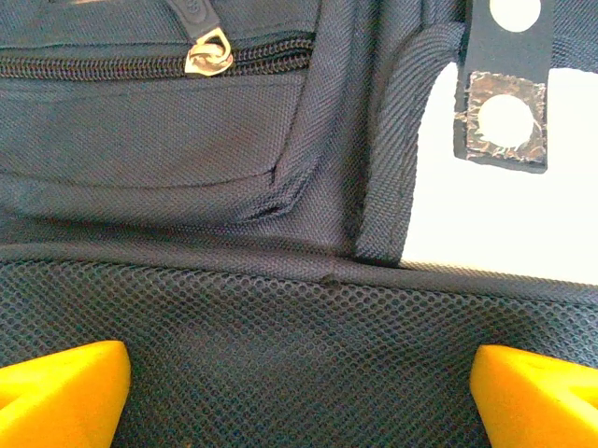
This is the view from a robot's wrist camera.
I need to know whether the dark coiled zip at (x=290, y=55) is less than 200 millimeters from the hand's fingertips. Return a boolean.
True
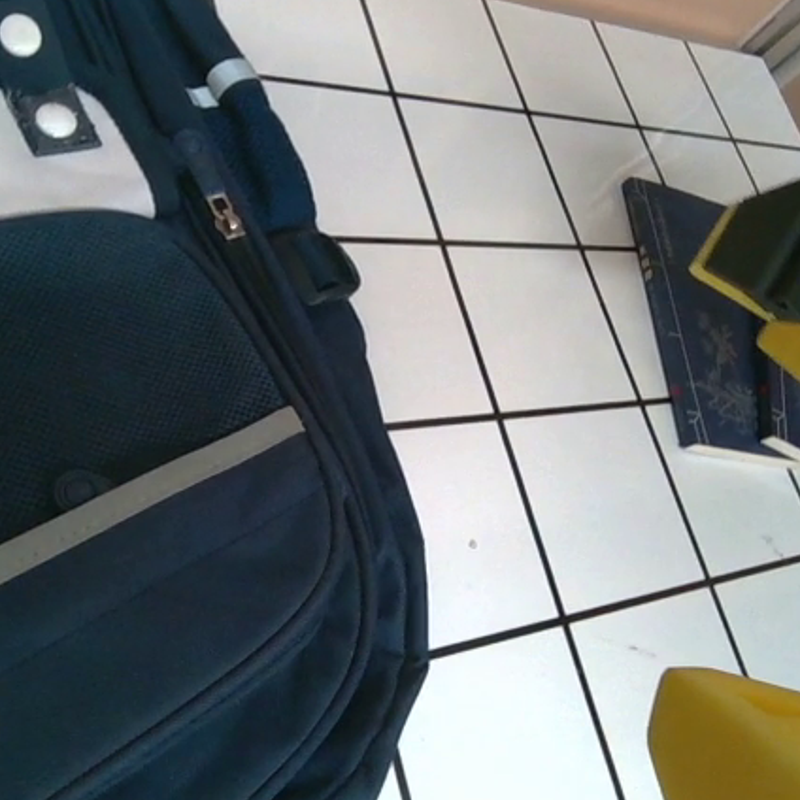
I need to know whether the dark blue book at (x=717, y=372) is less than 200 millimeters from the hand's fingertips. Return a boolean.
False
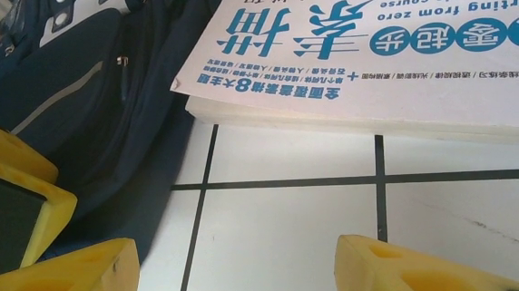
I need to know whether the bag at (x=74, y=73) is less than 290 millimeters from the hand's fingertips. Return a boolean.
True
